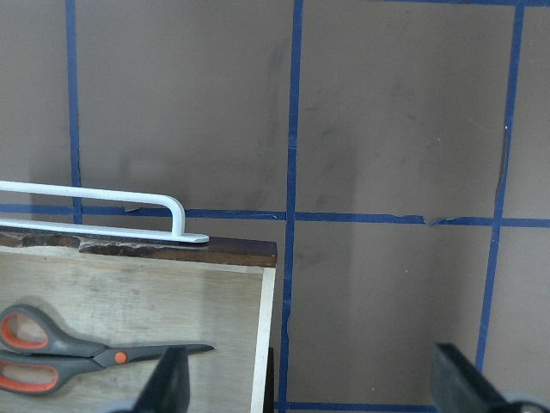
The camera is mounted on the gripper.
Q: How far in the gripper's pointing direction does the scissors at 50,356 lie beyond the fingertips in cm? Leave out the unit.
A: 18.1
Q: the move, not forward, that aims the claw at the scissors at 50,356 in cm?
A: 21.1 left, 9.0 down
